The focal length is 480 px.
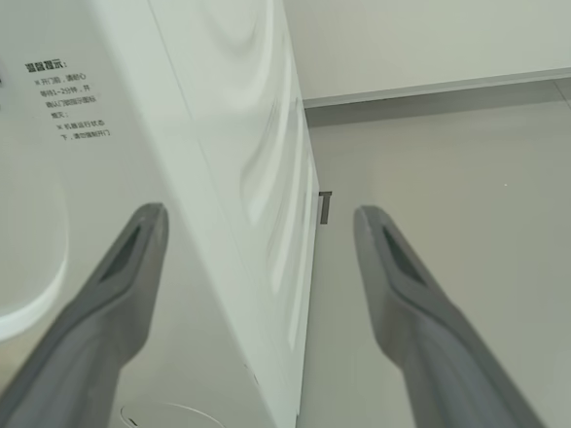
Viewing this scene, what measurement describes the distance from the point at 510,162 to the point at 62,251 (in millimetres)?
704

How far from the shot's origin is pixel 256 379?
1.300 feet

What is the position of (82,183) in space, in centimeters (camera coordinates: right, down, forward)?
(-11.5, -1.7, 25.9)

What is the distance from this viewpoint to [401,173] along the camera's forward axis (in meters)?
0.82

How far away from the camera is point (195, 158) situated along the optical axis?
0.29m

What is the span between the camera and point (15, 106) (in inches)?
9.77

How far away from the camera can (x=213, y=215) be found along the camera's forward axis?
0.32 metres

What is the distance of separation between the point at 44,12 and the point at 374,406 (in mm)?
492

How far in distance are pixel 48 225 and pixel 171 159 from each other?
4.25 inches

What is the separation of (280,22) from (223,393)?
1.388 ft

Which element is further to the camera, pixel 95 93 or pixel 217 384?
pixel 217 384

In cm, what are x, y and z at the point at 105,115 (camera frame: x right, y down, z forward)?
(-9.0, -4.9, 22.8)

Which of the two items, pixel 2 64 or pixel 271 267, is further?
pixel 271 267

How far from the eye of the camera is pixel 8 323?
15.00 inches

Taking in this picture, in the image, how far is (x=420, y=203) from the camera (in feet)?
2.48

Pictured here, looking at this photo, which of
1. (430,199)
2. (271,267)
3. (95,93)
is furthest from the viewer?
(430,199)

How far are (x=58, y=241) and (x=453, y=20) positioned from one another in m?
0.72

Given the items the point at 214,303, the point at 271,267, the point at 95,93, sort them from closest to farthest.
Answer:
the point at 95,93
the point at 214,303
the point at 271,267

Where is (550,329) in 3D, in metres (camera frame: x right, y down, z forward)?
(0.290, 0.126, 0.571)

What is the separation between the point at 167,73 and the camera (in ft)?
0.84

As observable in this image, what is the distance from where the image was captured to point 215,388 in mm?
408

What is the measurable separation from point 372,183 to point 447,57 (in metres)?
0.25

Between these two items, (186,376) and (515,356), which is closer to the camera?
(186,376)
